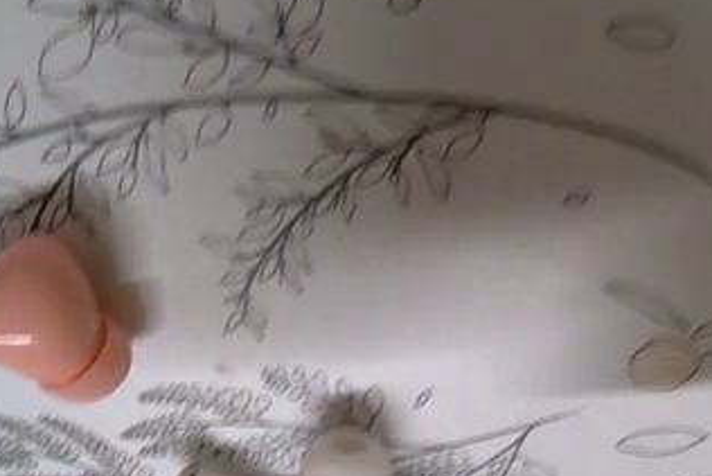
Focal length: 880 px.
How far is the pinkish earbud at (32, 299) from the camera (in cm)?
10.8
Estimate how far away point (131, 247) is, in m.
0.11
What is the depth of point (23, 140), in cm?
10.4
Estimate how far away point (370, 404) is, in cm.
11.9
